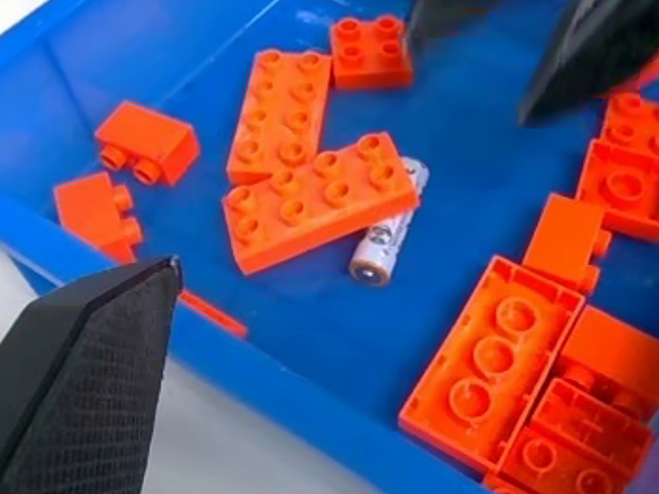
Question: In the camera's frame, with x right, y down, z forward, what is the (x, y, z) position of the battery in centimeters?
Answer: [0.2, 1.2, 22.6]

